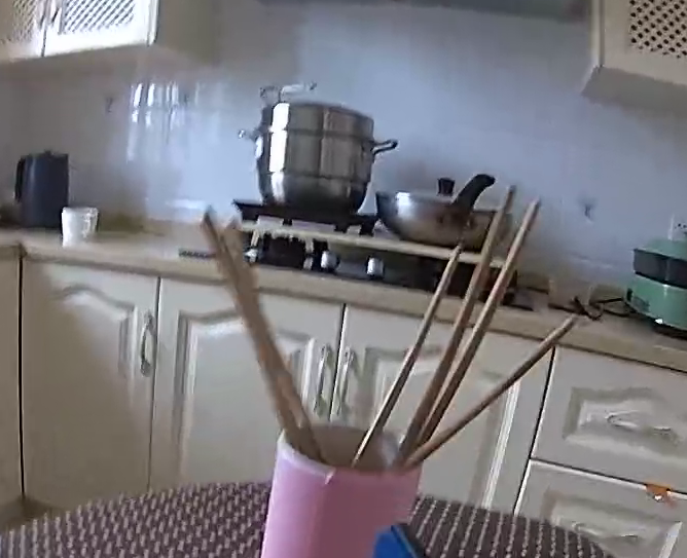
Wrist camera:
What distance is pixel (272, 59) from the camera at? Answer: ~1806 millimetres
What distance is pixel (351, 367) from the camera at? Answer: ~1226 millimetres
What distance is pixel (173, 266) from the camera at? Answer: ~1377 millimetres
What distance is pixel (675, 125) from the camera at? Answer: ~1557 millimetres
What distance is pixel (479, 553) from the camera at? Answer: ~464 millimetres
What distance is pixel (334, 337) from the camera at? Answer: ~1236 millimetres
